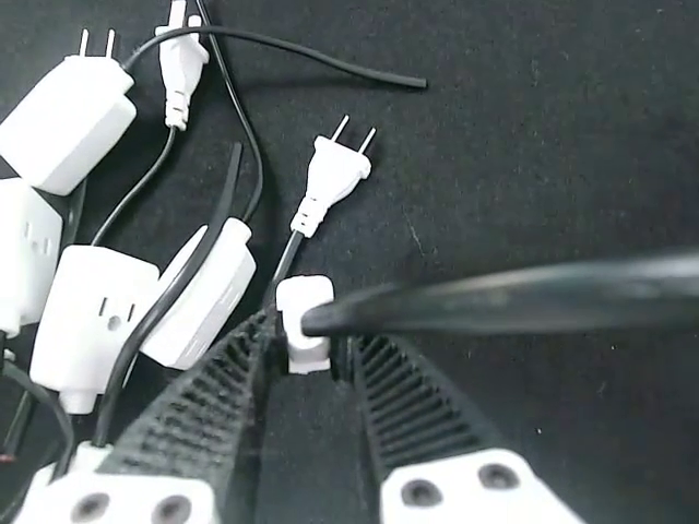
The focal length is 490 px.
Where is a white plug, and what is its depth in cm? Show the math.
Location: (76, 114)
Edge pixels: (21, 176), (119, 65)
Size in the image = sqrt((119 - 21)^2 + (176 - 65)^2) = 148 px
Physical size ≈ 5.7 cm
Distance from the camera = focal length * physical size / size in the image = 490 * 5.7 / 148 = 18.9 cm
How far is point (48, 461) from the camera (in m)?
0.178
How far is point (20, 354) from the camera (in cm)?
19.0
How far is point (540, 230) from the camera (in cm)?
19.4
